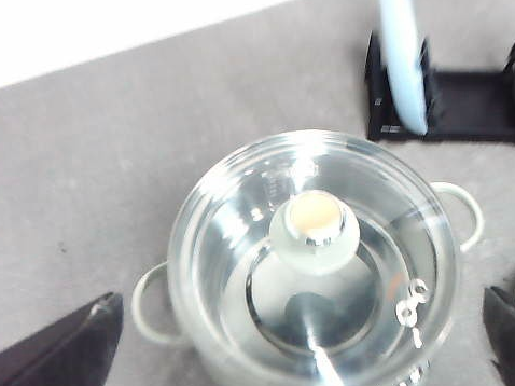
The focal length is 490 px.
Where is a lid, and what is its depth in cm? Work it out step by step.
Pixel: (329, 206)
Edge pixels: (173, 233), (455, 298)
Apparent size = √((455 − 173)² + (298 − 233)²) = 289 px
Physical size ≈ 24.0 cm
Distance = focal length × physical size ÷ apparent size = 490 × 24.0 ÷ 289 = 40.7 cm
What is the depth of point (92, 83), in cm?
70.6
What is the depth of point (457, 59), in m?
0.73
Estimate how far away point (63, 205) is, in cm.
60.1
